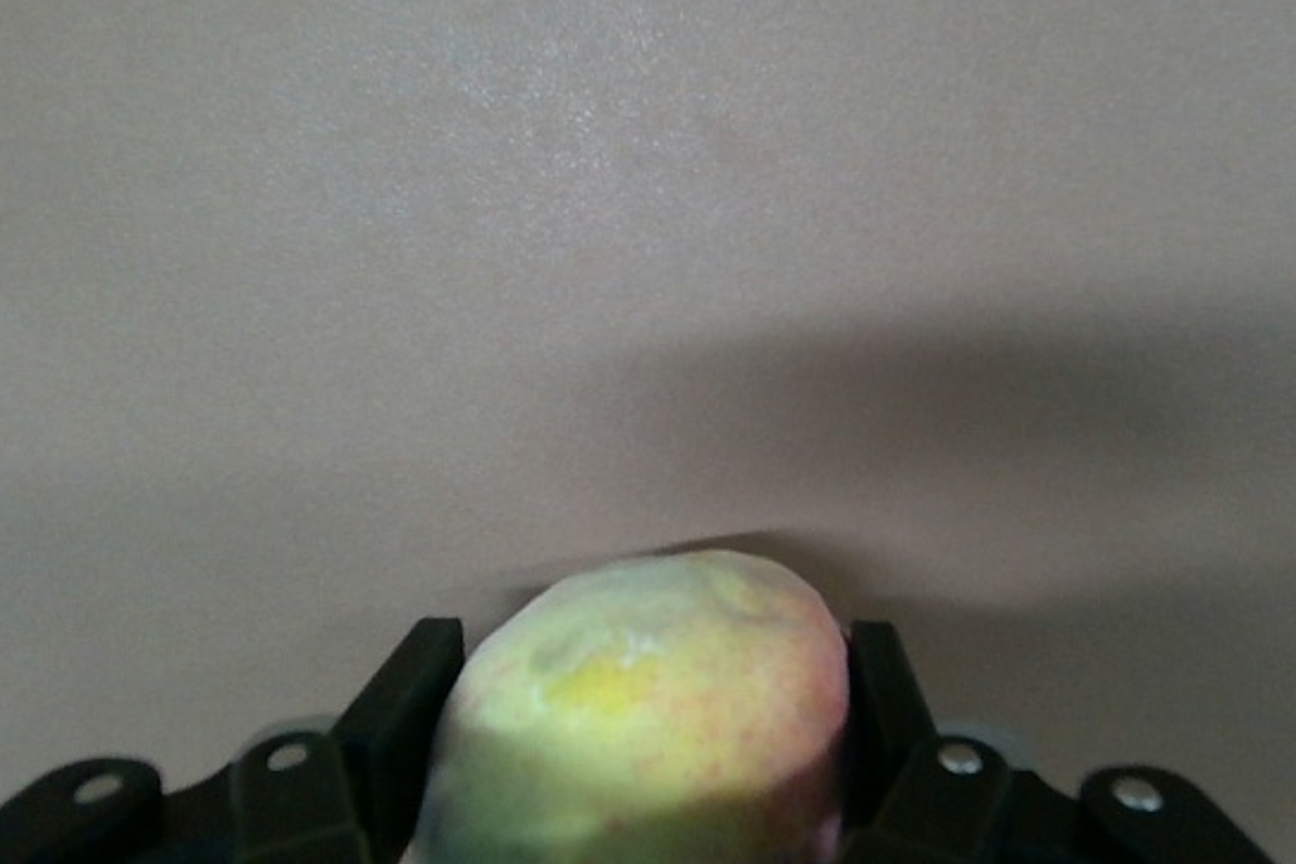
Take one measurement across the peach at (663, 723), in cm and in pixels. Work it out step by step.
True size ~ 5.5 cm
Endpoints: (442, 723), (843, 723)
Apparent size = 843 - 442 = 401 px
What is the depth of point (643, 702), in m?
0.118
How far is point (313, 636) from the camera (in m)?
0.181
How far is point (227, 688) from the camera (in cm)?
18.4
